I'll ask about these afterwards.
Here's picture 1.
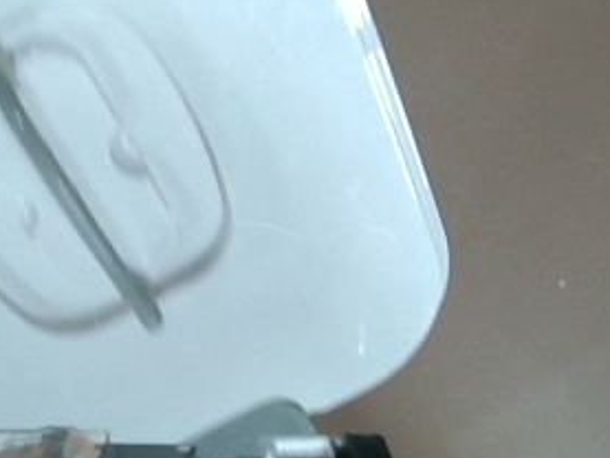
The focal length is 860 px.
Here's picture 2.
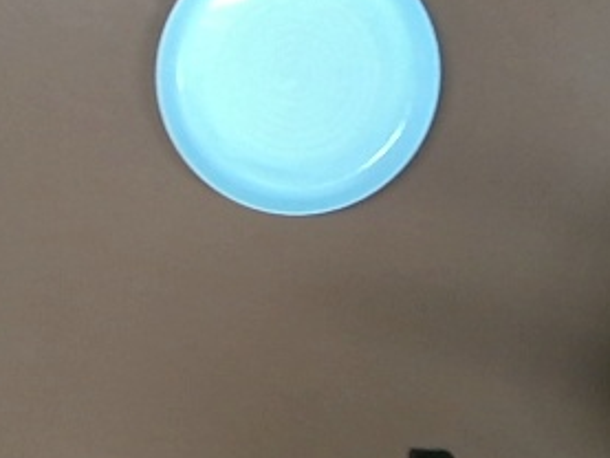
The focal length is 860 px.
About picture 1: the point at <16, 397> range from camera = 33 cm
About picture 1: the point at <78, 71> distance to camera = 27 cm
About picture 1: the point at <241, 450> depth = 38 cm
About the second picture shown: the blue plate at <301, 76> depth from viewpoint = 57 cm
